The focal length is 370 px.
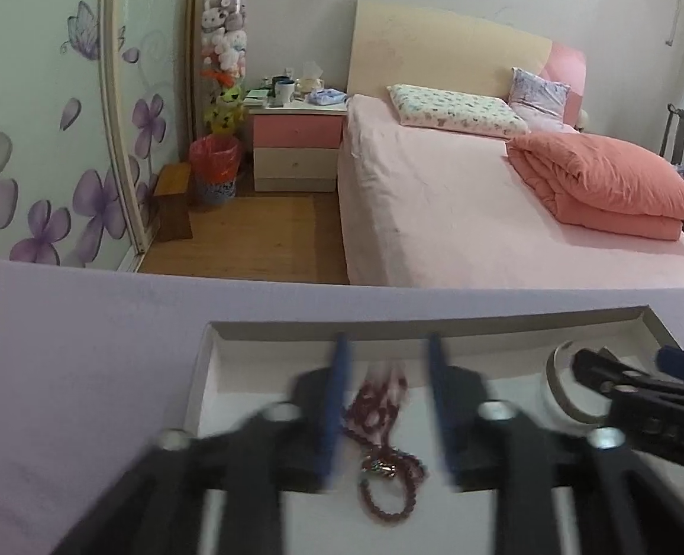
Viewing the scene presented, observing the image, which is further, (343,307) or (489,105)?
(489,105)

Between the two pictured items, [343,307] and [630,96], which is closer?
[343,307]

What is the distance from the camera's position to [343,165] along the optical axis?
5.200ft

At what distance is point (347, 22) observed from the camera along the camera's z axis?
5.201ft

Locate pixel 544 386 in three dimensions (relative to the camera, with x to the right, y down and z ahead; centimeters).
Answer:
(13.1, 7.5, 20.5)

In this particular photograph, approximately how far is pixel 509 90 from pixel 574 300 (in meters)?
2.02

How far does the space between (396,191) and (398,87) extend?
957 mm

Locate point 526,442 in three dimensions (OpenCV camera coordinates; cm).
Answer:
(4.0, 3.9, 6.9)

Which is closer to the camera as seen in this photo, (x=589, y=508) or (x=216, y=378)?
(x=589, y=508)

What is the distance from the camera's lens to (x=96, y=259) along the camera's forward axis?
3.446 feet

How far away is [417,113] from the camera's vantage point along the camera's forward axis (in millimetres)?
1458

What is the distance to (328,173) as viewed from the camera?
1.78 m

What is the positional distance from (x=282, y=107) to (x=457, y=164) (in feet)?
2.85

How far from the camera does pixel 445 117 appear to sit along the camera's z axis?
146.7 centimetres

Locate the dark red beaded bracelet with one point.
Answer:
[384,452]

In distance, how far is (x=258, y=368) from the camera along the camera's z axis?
0.660ft

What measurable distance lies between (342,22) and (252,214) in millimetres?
1120

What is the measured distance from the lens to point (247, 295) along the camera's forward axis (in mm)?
257
